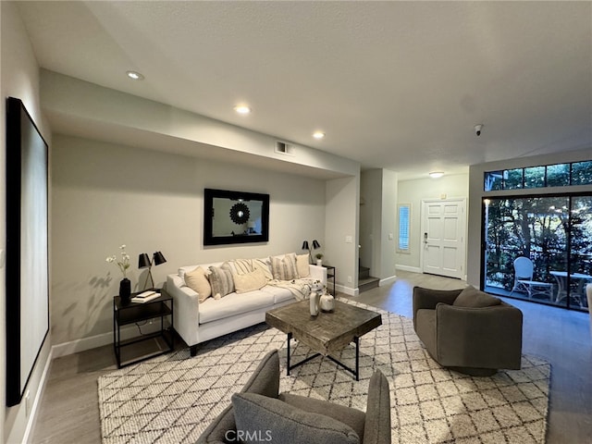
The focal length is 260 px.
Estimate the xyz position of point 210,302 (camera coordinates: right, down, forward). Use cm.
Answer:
(-102, 95, 304)

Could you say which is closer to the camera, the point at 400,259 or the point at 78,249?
the point at 78,249

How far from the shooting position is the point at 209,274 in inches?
129

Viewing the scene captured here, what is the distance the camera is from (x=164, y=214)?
133 inches

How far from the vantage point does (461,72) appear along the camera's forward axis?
6.55 ft

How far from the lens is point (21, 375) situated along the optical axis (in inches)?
56.4

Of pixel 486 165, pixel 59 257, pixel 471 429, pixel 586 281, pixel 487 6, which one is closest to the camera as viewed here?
pixel 487 6

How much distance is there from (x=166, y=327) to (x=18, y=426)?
182 centimetres

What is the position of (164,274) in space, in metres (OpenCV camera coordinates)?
(-1.74, 0.69, 3.38)

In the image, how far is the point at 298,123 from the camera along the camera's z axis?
3105 mm

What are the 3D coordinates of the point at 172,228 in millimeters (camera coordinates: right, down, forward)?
(-1660, 93, 3445)

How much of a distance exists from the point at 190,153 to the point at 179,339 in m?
2.36

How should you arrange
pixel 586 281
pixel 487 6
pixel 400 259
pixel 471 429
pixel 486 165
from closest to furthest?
pixel 487 6 < pixel 471 429 < pixel 586 281 < pixel 486 165 < pixel 400 259

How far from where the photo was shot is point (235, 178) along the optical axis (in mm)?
4051

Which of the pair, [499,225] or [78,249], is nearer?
[78,249]

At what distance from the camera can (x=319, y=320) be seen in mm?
2475

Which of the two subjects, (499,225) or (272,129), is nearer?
(272,129)

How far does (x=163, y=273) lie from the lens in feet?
11.1

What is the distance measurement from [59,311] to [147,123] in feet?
7.22

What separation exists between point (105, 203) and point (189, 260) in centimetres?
120

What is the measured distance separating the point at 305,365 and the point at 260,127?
2788mm

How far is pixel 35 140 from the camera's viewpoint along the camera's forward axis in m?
1.72

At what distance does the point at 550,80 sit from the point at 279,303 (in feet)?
11.6
